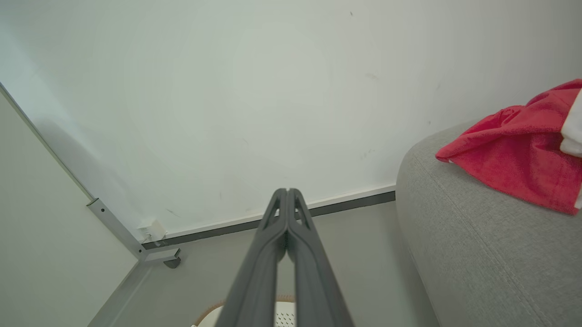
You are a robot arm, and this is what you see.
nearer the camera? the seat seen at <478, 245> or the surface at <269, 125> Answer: The seat seen at <478, 245> is nearer the lens.
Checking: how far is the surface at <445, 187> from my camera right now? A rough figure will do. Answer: It's about 0.32 m away.
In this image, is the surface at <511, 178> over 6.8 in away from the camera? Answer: Yes.
